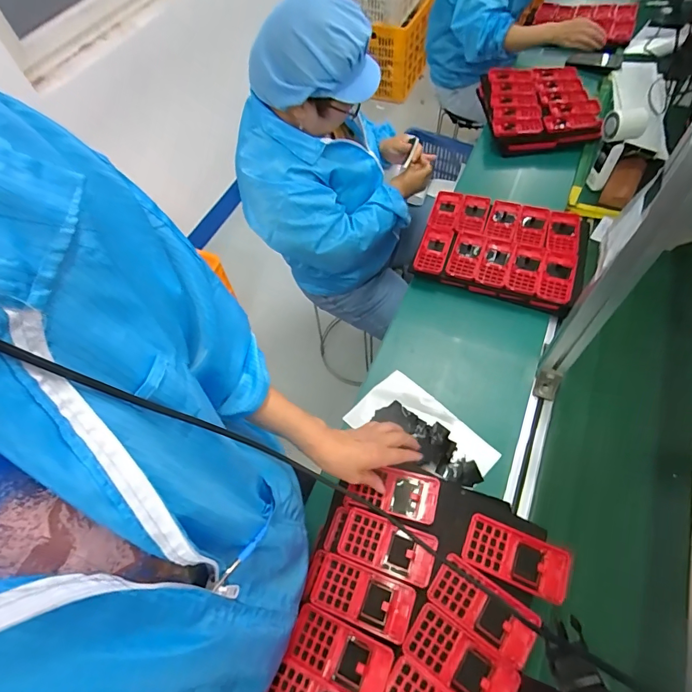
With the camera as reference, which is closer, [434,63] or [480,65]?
[480,65]

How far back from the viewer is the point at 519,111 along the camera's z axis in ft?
4.00

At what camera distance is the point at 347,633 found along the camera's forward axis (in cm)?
50.8

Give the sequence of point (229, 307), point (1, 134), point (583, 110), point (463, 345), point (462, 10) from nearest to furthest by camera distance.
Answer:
point (1, 134) → point (229, 307) → point (463, 345) → point (583, 110) → point (462, 10)

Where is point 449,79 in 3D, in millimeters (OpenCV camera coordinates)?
(428, -1103, 1718)

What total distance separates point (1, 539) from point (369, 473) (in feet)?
1.39

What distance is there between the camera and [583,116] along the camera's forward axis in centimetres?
118.7

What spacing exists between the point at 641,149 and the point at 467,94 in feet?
2.92

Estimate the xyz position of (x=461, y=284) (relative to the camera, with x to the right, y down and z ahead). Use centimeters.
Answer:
(25.4, -13.4, 90.9)

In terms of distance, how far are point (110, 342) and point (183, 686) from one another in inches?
10.87

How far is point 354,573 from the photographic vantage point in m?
0.54

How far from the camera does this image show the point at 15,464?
0.685ft

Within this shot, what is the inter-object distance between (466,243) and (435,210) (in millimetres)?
128

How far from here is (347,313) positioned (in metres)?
1.21

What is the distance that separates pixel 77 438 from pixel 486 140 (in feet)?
4.24

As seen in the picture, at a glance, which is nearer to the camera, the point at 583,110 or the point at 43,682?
the point at 43,682

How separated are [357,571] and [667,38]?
1961 millimetres

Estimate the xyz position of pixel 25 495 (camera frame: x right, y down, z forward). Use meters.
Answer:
(-0.167, 0.078, 0.217)

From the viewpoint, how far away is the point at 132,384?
0.899 feet

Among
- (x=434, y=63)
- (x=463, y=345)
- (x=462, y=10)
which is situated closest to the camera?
(x=463, y=345)

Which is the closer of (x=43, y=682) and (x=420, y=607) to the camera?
(x=43, y=682)

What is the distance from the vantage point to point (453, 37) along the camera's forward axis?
1.54m

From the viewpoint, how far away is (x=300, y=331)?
1735 mm
